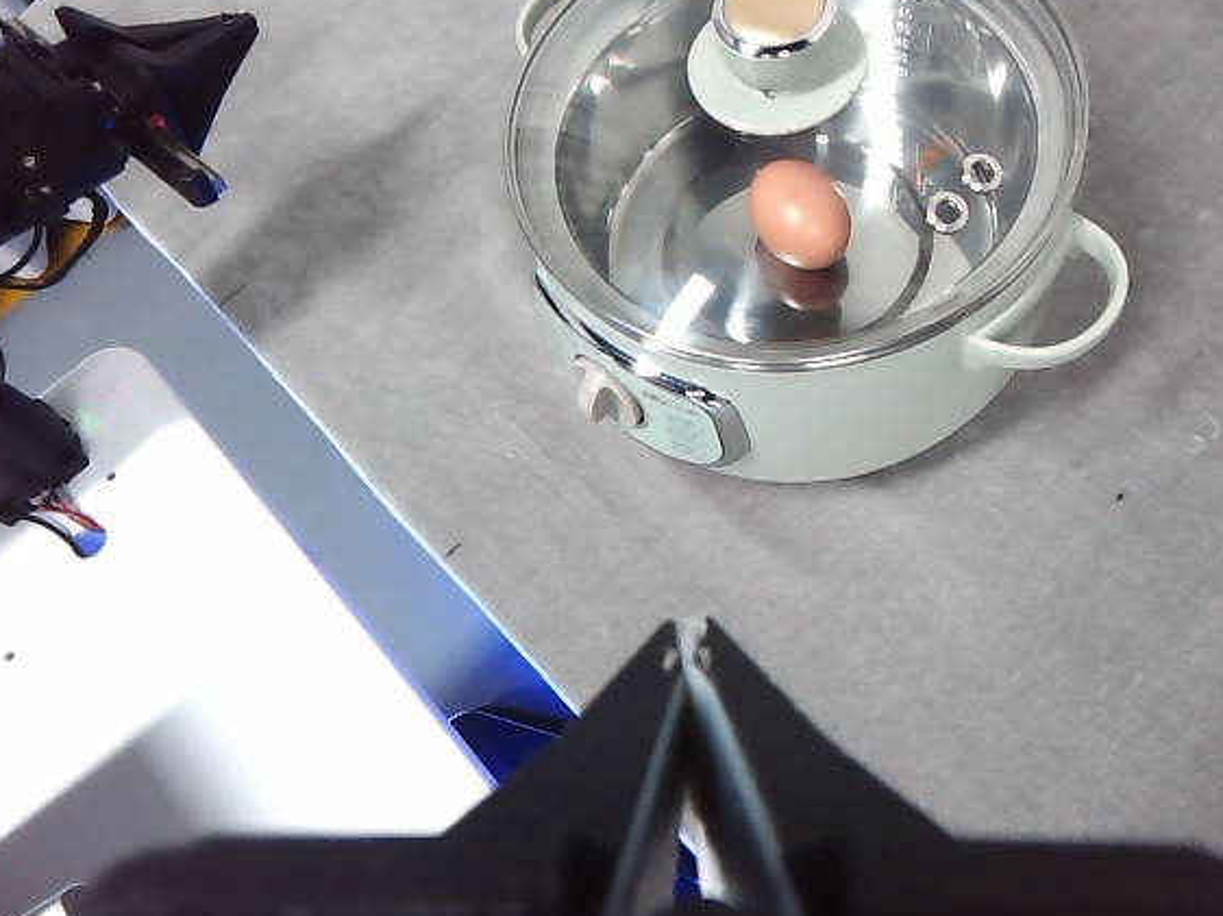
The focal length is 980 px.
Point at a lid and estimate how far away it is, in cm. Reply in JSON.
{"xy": [902, 66], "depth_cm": 46.6}
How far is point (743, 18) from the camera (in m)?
0.366
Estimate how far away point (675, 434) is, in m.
0.433
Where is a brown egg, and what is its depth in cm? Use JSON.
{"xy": [799, 214], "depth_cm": 45.8}
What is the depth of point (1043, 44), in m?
0.408
